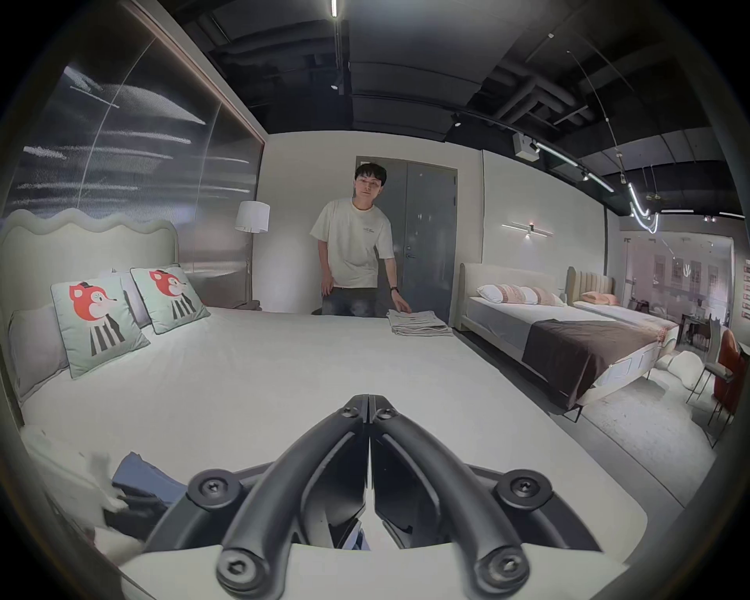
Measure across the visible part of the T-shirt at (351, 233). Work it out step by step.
Real span ≈ 61.7 cm
Edge pixels: (347, 198), (357, 287)
Span in the image = √((357 - 347)² + (287 - 198)²) = 90 px
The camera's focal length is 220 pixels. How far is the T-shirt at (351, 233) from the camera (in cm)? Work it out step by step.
Depth = focal length · real span / span in the image = 220 · 61.7 / 90 = 150.8 cm
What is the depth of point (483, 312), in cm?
235.2
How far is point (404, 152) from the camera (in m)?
2.616
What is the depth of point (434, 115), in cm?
202.1
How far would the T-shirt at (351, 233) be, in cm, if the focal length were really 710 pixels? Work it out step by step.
Depth = focal length · real span / span in the image = 710 · 61.7 / 90 = 486.7 cm
